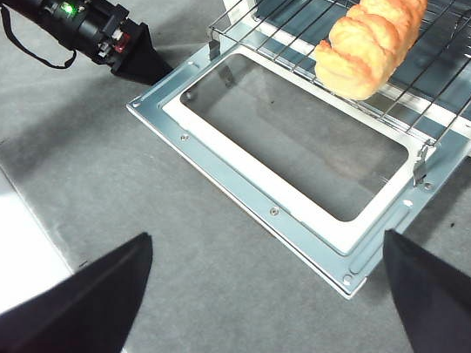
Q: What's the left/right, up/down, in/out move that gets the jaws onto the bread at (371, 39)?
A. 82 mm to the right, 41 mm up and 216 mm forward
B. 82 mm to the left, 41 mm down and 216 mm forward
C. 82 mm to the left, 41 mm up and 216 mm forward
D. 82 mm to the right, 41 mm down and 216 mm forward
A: A
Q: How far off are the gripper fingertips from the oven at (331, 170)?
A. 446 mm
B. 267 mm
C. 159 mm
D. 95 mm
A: B
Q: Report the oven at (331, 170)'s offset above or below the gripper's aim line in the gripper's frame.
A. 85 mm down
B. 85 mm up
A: A
